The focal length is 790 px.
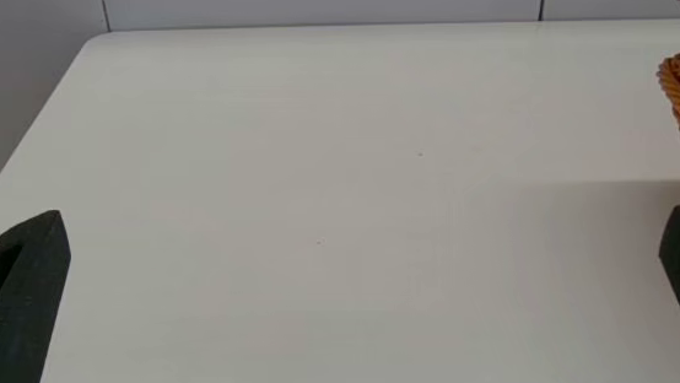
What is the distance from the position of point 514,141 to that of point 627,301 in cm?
17.1

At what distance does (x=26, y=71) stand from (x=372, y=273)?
51.3cm

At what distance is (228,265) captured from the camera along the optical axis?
0.460 m

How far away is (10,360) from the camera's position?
9.3cm

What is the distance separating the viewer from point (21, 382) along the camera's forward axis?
0.096 m

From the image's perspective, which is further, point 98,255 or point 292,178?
point 292,178

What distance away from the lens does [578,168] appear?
21.20 inches

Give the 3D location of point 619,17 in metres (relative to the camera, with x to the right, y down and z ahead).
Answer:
(0.256, -0.158, 0.751)

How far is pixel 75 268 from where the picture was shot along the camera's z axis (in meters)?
0.461

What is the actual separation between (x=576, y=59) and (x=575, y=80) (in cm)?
3.8

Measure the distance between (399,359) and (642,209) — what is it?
0.203 m

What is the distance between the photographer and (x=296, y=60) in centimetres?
69.1

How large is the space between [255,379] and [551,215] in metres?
0.220

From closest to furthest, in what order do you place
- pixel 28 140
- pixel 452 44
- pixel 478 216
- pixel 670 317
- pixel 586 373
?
1. pixel 586 373
2. pixel 670 317
3. pixel 478 216
4. pixel 28 140
5. pixel 452 44

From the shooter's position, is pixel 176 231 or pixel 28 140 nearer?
pixel 176 231

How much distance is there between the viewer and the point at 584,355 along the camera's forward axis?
1.298 ft

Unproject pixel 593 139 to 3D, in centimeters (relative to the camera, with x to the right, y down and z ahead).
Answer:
(17.8, -3.6, 56.9)

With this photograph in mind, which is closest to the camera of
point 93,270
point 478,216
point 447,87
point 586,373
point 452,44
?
point 586,373

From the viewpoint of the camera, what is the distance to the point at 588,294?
433mm

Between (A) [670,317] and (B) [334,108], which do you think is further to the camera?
(B) [334,108]

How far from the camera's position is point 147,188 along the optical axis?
0.531m

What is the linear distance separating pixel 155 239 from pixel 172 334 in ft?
0.286

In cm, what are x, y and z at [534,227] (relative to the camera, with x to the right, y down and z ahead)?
(11.8, 2.3, 48.4)
